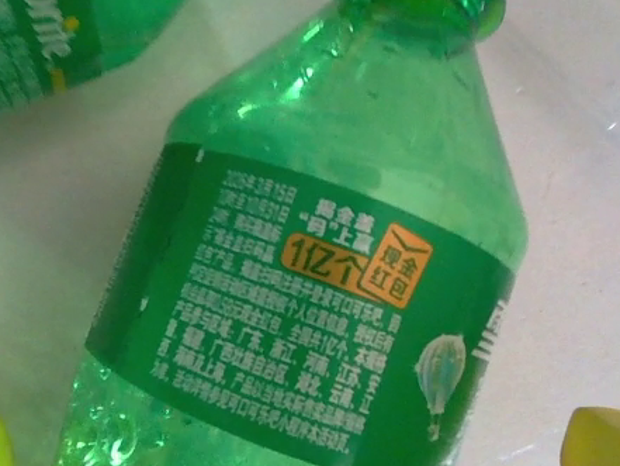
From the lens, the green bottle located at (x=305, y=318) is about 66 mm away.
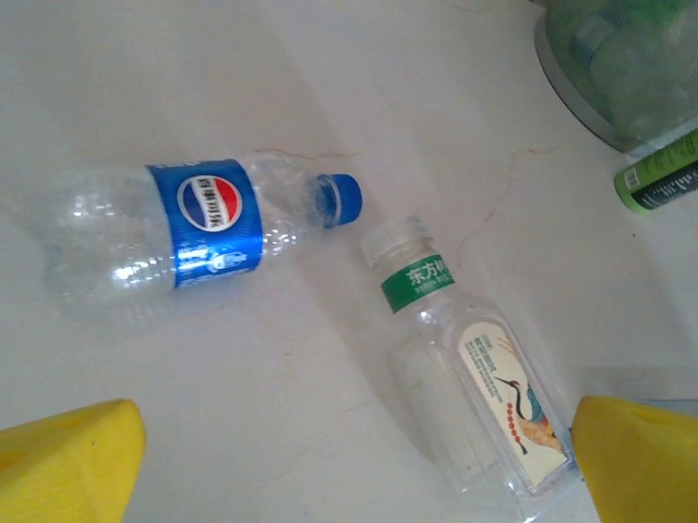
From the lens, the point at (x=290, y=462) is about 212 mm away.
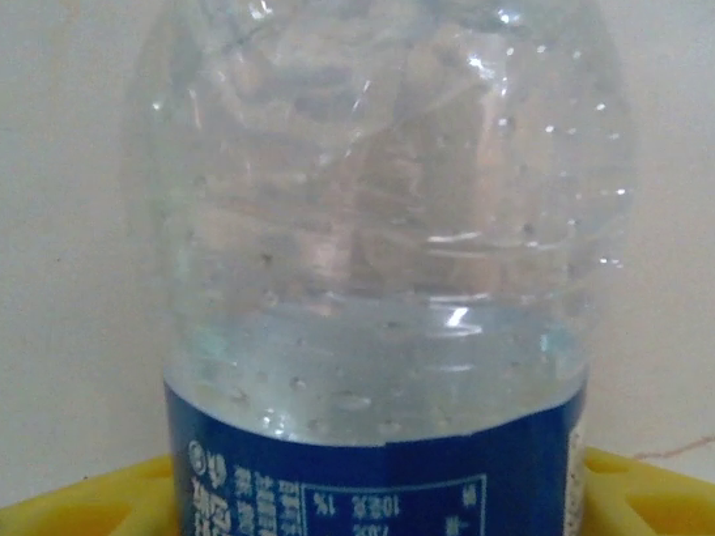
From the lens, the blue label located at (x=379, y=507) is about 55 mm away.
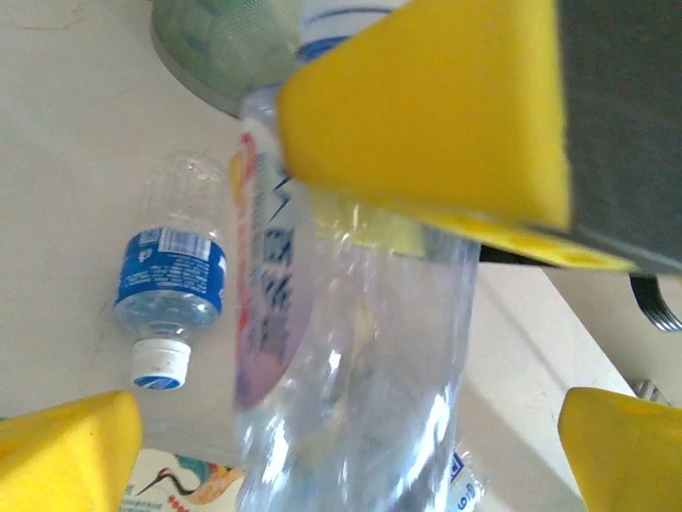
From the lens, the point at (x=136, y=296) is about 239 mm away.
